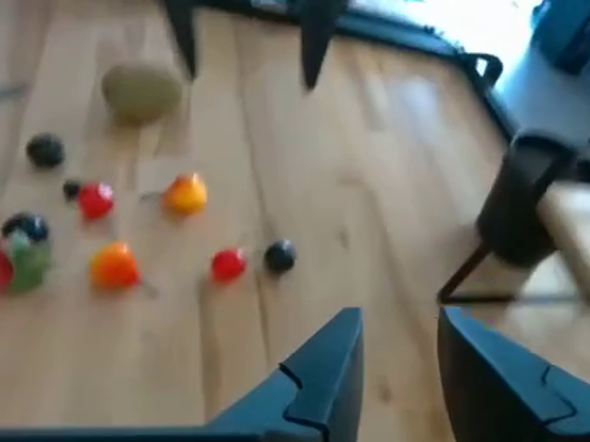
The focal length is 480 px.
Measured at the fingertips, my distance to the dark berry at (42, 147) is 14.3 inches.
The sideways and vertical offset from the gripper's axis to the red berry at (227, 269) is 4.4 inches left and 3.1 inches down.
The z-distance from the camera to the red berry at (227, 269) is 13.6 inches.
